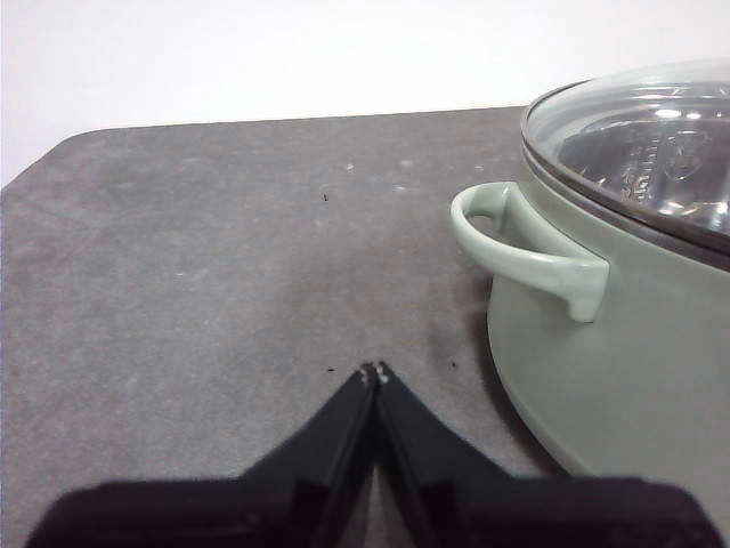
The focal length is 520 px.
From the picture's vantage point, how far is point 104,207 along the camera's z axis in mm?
515

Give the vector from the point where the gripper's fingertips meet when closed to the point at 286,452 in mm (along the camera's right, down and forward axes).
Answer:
(-14, 3, -46)

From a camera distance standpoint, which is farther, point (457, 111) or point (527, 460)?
point (457, 111)

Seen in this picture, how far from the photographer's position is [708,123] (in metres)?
0.288

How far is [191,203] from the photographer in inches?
20.35

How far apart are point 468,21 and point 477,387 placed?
0.581 m

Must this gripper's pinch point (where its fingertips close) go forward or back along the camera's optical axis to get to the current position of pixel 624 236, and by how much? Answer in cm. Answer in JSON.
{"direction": "forward", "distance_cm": 3.5}

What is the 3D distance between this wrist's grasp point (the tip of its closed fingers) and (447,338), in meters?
0.207

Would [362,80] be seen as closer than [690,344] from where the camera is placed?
No

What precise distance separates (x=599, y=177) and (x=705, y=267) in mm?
147

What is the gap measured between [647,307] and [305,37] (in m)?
0.651

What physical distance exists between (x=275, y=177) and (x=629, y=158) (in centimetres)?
37.6

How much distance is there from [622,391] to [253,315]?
0.246 metres

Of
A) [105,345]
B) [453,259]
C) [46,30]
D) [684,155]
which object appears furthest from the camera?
[46,30]

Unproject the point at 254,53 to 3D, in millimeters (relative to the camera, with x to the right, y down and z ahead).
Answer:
(-161, -300, 703)

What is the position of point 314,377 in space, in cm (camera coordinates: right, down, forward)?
(-3.6, 6.1, 30.8)

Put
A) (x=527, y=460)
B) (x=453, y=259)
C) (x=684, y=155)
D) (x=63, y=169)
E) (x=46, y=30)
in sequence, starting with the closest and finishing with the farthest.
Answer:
(x=527, y=460), (x=684, y=155), (x=453, y=259), (x=63, y=169), (x=46, y=30)

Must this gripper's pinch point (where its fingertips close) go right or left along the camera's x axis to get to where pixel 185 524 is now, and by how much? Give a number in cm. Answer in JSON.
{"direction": "left", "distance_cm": 1.9}

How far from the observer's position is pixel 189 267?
1.362 ft

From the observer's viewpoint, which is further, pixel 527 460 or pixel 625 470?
pixel 527 460

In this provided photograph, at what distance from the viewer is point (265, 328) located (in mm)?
347

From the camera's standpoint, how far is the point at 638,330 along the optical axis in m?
0.171

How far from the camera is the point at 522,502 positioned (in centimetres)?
5.4

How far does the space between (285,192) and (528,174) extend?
355 mm

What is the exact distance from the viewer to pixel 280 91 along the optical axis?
73.3cm

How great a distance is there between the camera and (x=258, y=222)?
479 mm

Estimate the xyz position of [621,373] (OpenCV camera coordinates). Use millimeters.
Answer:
(86, 34, 181)
